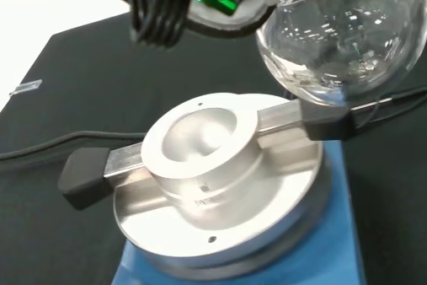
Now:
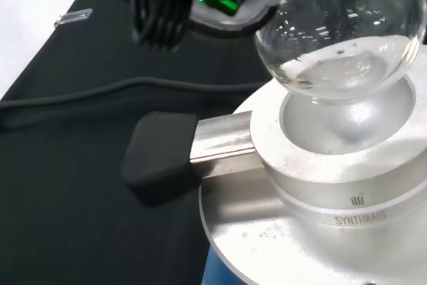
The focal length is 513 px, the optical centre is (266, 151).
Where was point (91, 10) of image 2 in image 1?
[41, 81]
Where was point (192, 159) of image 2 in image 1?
[105, 174]
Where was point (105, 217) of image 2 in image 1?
[54, 239]
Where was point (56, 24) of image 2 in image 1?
[10, 94]
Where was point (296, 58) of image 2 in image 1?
moved
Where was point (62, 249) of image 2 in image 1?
[20, 266]
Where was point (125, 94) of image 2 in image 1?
[70, 145]
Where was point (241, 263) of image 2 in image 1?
[138, 236]
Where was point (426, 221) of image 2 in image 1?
[248, 198]
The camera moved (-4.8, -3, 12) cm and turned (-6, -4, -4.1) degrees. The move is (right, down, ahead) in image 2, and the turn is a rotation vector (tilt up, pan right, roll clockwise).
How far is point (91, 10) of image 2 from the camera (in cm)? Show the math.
In image 1: (41, 81)
Lens distortion: small
Without the rotation = (41, 81) rotated by (6, 4, 4.1) degrees = (86, 13)
Parallax in x = 86 - 91 = -5 px, too small to triangulate
Depth by eye: about 60.2 cm
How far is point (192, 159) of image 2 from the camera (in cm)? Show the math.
In image 1: (105, 174)
Lens distortion: small
Without the rotation = (105, 174) rotated by (6, 4, 4.1) degrees = (144, 110)
Parallax in y = 110 - 159 = -49 px
Pixels from centre = 110 - 151 = -41 px
Depth = (focal length * move down - pixels from centre * move ahead) / parallax = (513 * (-3) - (-41) * 12) / (-49) = (-1539 - (-492)) / (-49) = -1047 / (-49) = 21.4 cm
